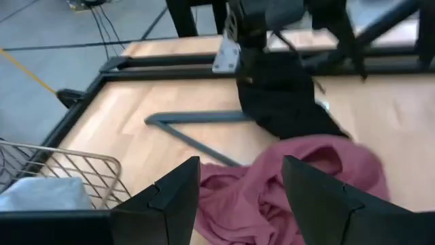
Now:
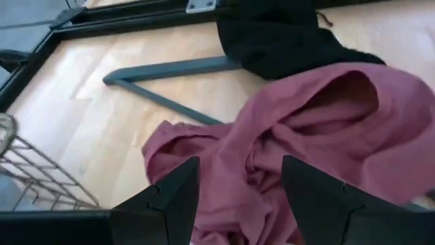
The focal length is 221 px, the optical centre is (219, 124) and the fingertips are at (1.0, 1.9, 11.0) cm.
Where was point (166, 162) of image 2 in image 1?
[202, 194]
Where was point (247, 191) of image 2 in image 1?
[259, 217]
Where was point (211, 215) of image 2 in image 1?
[234, 231]
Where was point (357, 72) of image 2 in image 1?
[331, 148]
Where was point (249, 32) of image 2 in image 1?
[261, 97]
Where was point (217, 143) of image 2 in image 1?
[238, 182]
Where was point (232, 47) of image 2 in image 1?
[248, 108]
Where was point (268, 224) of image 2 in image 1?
[272, 241]
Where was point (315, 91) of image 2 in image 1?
[304, 154]
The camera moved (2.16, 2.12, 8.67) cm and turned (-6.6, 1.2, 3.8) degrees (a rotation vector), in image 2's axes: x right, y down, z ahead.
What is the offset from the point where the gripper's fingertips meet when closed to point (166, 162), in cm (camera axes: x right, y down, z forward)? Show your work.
Match in image 1: (202, 194)
Lens distortion: small
Without the rotation = (202, 194) rotated by (6.6, -1.2, -3.8) degrees = (202, 168)
Parallax in x = 202 − 166 = 36 px
Pixels from centre = 202 − 219 = -17 px
Depth = (focal length × move right − pixels from centre × move ahead) ÷ parallax = (221 × 2.16 − (-17) × 8.67) ÷ 36 = (477.36 − (-147.39)) ÷ 36 = 624.75 ÷ 36 = 17.4 cm
Right of the camera = (x − centre x) × depth ÷ focal length = (166 − 219) × 17.4 ÷ 221 = -4.2 cm
Down from the camera = (y − centre y) × depth ÷ focal length = (162 − 124) × 17.4 ÷ 221 = 3.0 cm
Offset = (right, down, depth) − fingertips = (-4.2, 3.0, 17.4) − (1.0, 1.9, 11.0) = (-5.2, 1.1, 6.4) cm
If I closed now, would that point be between the fingertips? no
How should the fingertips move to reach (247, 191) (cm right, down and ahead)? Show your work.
Match in image 1: (259, 217)
Lens distortion: small
Without the rotation = (259, 217) rotated by (6.6, -1.2, -3.8) degrees = (258, 186)
Parallax in x = 258 − 247 = 11 px
Pixels from centre = 258 − 219 = 39 px
Depth = (focal length × move right − pixels from centre × move ahead) ÷ parallax = (221 × 2.16 − 39 × 8.67) ÷ 11 = (477.36 − 338.13) ÷ 11 = 139.23 ÷ 11 = 12.7 cm
Right of the camera = (x − centre x) × depth ÷ focal length = (247 − 219) × 12.7 ÷ 221 = 1.6 cm
Down from the camera = (y − centre y) × depth ÷ focal length = (191 − 124) × 12.7 ÷ 221 = 3.9 cm
Offset = (right, down, depth) − fingertips = (1.6, 3.9, 12.7) − (1.0, 1.9, 11.0) = (0.6, 2.0, 1.7) cm
If I closed now, would that point be between the fingertips? no
